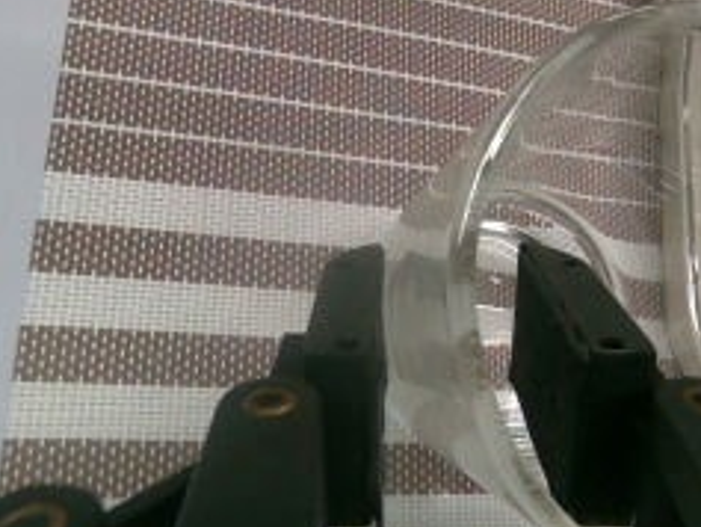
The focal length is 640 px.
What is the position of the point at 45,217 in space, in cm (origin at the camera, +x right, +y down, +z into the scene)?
(-6.5, -1.0, 14.1)

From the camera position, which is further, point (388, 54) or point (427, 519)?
point (388, 54)

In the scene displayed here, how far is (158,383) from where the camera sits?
139 millimetres

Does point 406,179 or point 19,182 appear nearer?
point 19,182

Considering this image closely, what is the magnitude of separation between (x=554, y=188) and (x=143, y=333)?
109 mm

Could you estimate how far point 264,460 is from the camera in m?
0.063

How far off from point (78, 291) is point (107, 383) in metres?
0.021

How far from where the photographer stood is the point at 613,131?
17.1 cm

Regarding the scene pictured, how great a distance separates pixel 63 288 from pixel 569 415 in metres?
0.107

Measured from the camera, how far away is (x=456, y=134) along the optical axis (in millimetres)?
170

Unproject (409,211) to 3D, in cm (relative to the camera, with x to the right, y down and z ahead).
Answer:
(1.5, -1.3, 15.9)

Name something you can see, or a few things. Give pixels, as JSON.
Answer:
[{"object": "glass", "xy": [649, 42]}]

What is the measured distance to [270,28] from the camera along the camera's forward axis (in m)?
0.164

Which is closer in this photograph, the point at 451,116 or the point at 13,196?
the point at 13,196

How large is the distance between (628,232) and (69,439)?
147mm

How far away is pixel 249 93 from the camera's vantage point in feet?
0.521

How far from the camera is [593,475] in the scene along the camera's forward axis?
7.8 cm

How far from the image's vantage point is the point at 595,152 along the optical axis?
17.1 cm
